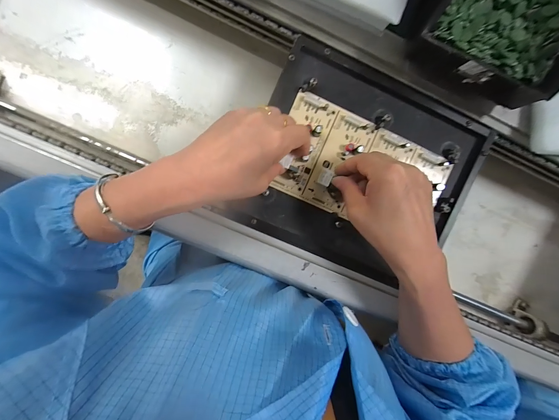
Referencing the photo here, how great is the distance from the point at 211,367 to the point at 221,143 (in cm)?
17.0

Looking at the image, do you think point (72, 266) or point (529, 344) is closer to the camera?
point (72, 266)

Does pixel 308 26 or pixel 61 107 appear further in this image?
pixel 61 107

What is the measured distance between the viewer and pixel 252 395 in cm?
15.4

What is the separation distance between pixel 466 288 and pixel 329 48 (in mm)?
476

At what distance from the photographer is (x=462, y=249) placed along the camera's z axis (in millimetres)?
453

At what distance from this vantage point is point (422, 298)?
234 mm

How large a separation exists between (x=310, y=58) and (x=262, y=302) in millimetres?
292

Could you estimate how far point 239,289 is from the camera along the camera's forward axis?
236mm

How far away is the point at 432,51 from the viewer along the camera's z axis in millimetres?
284

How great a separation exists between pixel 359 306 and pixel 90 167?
14.65 inches

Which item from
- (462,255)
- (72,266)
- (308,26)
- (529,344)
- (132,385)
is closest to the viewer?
(132,385)

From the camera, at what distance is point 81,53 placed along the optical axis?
38.2 cm

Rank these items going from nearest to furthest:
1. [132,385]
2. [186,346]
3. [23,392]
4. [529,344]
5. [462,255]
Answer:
[23,392] → [132,385] → [186,346] → [529,344] → [462,255]

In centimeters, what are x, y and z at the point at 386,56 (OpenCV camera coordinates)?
(13.2, -19.0, 30.2)

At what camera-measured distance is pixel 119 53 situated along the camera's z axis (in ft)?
1.27

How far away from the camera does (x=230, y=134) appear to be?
0.697 ft

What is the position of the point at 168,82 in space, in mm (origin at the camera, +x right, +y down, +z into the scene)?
(-177, -203, 391)

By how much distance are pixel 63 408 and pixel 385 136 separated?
368 millimetres

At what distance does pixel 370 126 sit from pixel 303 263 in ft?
0.64

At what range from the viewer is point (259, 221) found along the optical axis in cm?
31.6

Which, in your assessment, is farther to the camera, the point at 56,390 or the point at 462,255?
the point at 462,255

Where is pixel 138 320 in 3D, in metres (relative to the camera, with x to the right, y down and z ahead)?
(-0.110, 0.086, 0.191)
